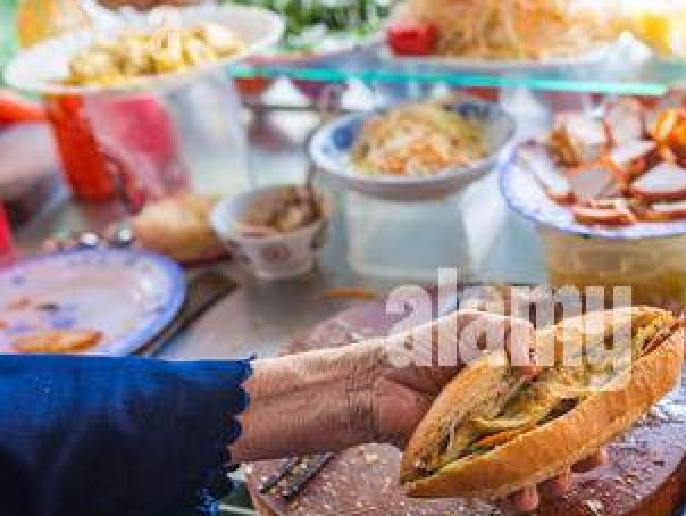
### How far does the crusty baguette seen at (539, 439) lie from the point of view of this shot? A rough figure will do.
It's about 867 millimetres away.

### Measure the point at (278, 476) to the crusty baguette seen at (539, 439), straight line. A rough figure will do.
218 millimetres

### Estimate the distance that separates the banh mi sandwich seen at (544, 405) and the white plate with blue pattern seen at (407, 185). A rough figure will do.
About 355 millimetres apart.

